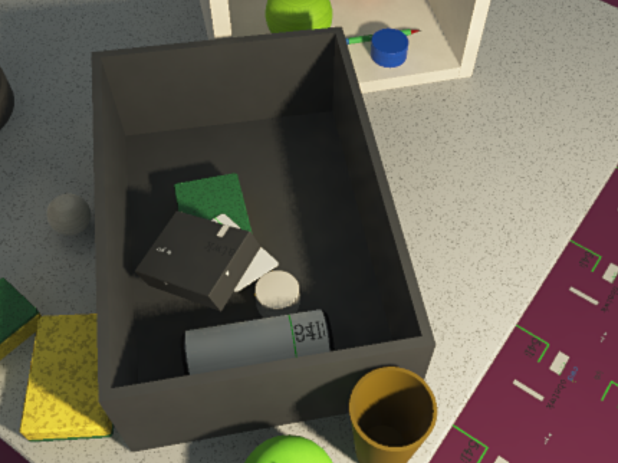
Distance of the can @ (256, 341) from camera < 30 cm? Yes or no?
no
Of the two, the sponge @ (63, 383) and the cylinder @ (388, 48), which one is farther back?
the cylinder
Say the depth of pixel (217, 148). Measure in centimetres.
83.4 cm
